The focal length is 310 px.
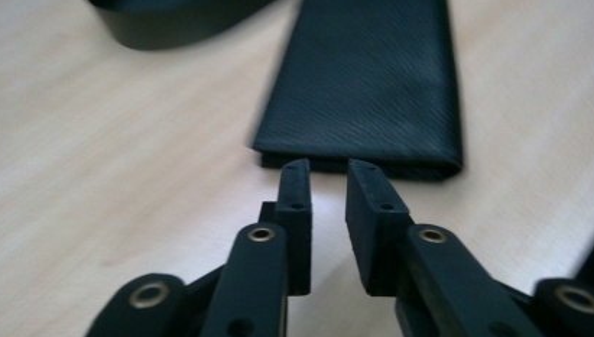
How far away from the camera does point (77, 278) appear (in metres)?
0.139

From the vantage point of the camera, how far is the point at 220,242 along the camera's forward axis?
5.47 inches

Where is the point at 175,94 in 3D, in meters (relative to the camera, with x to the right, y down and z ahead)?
(-0.078, -0.047, 0.199)

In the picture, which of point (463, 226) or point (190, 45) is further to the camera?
point (190, 45)

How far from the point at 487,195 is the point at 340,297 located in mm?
76

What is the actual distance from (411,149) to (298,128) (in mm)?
52

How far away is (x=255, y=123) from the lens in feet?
0.576

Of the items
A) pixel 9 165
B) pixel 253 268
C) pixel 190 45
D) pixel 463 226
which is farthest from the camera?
pixel 190 45

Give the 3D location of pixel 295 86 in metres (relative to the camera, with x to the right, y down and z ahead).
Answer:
(-0.001, -0.044, 0.167)

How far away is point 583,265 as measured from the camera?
0.372 feet

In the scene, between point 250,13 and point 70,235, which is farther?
point 250,13

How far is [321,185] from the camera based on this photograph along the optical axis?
148mm

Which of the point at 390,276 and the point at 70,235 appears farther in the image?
the point at 70,235

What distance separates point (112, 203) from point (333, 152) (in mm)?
115

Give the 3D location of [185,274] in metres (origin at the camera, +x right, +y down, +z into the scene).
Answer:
(-0.047, 0.045, 0.133)

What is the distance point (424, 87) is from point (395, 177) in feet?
0.157

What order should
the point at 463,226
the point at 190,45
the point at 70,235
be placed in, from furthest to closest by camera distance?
the point at 190,45 > the point at 70,235 > the point at 463,226

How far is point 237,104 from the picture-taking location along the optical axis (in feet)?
0.611

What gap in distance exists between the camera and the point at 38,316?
0.132m

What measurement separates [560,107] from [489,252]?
8.9 centimetres

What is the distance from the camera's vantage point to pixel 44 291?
0.451 ft

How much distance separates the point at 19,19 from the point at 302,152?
1.075ft

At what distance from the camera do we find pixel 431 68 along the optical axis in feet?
0.521
